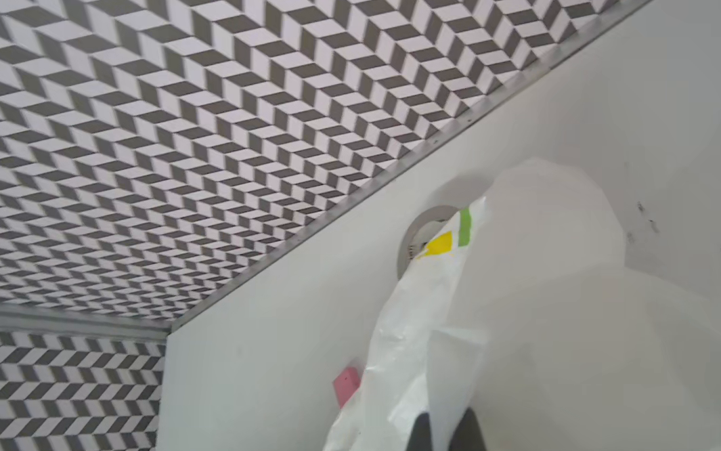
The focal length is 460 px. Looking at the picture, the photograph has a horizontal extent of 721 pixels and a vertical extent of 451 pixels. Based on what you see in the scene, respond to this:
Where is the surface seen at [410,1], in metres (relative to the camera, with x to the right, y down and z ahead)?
(0.048, -0.193, 0.396)

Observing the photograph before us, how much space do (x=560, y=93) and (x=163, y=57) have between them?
0.380 m

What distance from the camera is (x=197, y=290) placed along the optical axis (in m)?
0.794

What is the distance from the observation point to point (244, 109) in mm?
481

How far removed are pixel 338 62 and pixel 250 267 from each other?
1.299 feet

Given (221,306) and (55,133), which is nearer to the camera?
(55,133)

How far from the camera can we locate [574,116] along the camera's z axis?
415 mm

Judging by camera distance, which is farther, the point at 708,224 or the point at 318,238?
the point at 318,238

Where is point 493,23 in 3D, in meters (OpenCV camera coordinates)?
(0.134, -0.190, 0.425)

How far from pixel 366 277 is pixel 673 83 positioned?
37.5 centimetres

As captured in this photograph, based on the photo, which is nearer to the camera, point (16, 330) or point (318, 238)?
point (318, 238)

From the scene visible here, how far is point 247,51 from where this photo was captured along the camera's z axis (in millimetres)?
423

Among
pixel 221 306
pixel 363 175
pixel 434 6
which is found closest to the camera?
pixel 434 6

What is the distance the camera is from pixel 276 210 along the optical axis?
639mm

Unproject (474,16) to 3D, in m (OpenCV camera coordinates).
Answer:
(0.113, -0.191, 0.415)

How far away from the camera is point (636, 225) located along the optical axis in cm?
35.5

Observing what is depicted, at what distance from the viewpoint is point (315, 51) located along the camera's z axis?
431 mm

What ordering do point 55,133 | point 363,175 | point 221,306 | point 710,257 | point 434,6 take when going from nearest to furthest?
point 710,257 < point 434,6 < point 55,133 < point 363,175 < point 221,306

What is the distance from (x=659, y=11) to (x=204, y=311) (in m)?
0.754

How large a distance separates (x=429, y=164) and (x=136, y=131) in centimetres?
31.5

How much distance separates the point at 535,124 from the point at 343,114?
0.682 ft

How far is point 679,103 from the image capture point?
1.146 ft

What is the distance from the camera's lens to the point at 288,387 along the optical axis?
0.611 m
